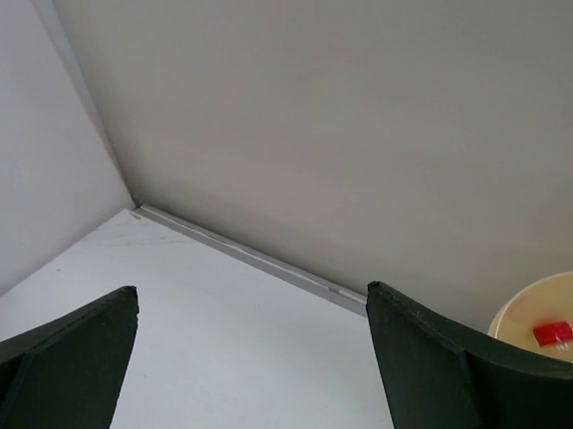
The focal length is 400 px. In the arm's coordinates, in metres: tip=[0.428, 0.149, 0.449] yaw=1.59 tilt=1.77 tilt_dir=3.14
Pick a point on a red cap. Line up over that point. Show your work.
Red cap: at (551, 333)
Going straight down, the gripper lands: below the image
Gap right in the image ~ 0.257 m
Gap up in the image ~ 0.129 m
Image right, in the arm's axes = (cos(yaw), sin(yaw)) = (cos(1.59), sin(1.59)) = (-0.019, 1.000)
Image up, in the arm's axes = (-sin(yaw), cos(yaw)) = (-1.000, -0.019)
Move = gap right * image right + gap up * image up = 0.257 * (-0.019, 1.000) + 0.129 * (-1.000, -0.019) = (-0.134, 0.255) m
Goal = tip + move = (0.428, 0.149) + (-0.134, 0.255) = (0.294, 0.404) m
Length of the move = sqrt((-0.134)**2 + 0.255**2) = 0.288 m
Lined up to begin with (within 0.02 m)? 0.288 >= 0.02, so no
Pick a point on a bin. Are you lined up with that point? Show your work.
Bin: at (533, 304)
Going straight down, the gripper lands: below the image
Gap right in the image ~ 0.228 m
Gap up in the image ~ 0.132 m
Image right, in the arm's axes = (cos(yaw), sin(yaw)) = (cos(1.59), sin(1.59)) = (-0.019, 1.000)
Image up, in the arm's axes = (-sin(yaw), cos(yaw)) = (-1.000, -0.019)
Move = gap right * image right + gap up * image up = 0.228 * (-0.019, 1.000) + 0.132 * (-1.000, -0.019) = (-0.136, 0.225) m
Goal = tip + move = (0.428, 0.149) + (-0.136, 0.225) = (0.292, 0.374) m
Length of the move = sqrt((-0.136)**2 + 0.225**2) = 0.263 m
Lined up (within 0.02 m)? 0.263 >= 0.02, so no
